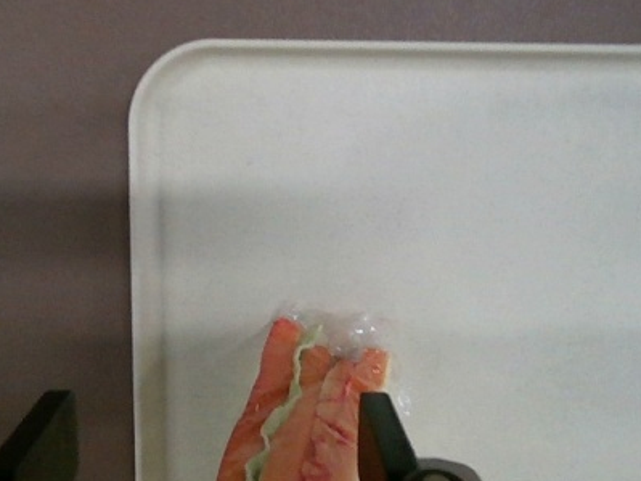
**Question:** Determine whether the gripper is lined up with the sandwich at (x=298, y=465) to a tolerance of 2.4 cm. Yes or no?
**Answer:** no

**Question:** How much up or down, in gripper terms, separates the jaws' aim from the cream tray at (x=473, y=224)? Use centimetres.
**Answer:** up by 3.2 cm

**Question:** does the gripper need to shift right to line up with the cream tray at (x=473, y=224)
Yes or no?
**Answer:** yes

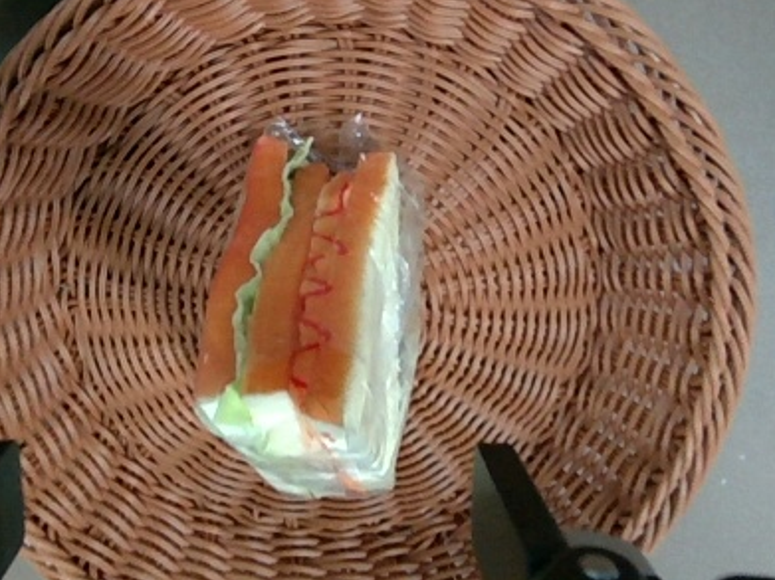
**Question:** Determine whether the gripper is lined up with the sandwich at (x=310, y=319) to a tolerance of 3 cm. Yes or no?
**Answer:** yes

